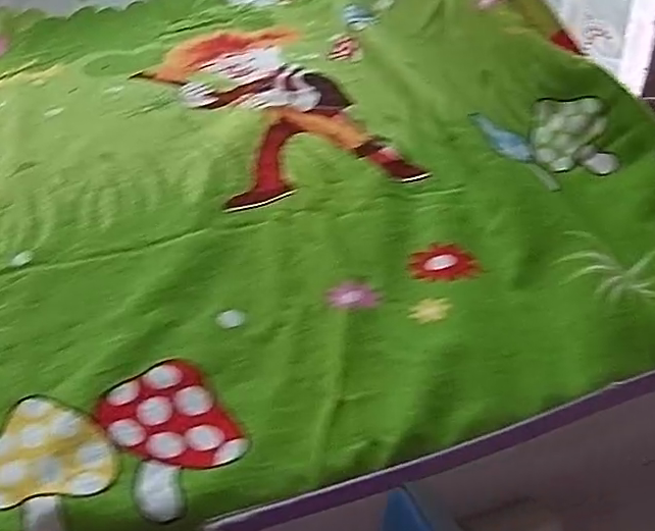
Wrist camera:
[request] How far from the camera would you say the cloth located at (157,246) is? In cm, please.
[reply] roughly 30.7 cm
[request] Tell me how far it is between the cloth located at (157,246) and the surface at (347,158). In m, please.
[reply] roughly 0.126 m
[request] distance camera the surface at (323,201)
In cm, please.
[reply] roughly 33.5 cm
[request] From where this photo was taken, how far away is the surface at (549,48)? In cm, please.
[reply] roughly 36.6 cm
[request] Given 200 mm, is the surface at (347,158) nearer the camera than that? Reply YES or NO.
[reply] NO
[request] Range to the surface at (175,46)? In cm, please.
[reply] roughly 50.1 cm
